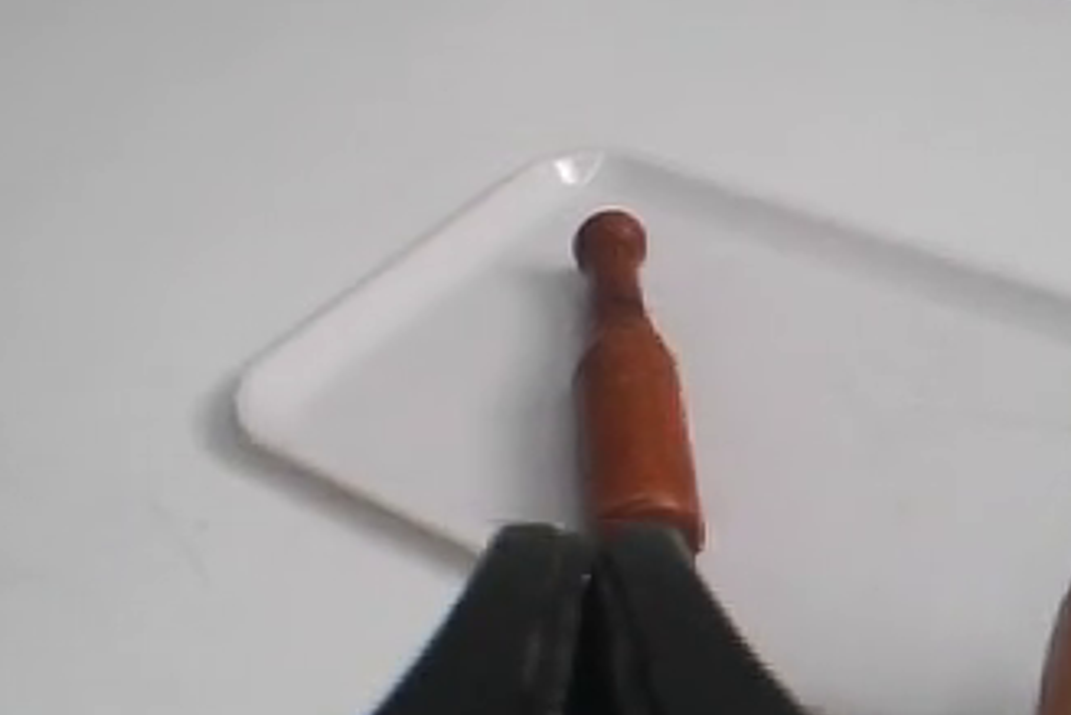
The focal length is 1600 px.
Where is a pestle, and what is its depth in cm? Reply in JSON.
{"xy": [628, 390], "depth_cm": 44.7}
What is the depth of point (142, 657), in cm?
40.7
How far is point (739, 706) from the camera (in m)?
0.092
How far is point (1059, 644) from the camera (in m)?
0.297
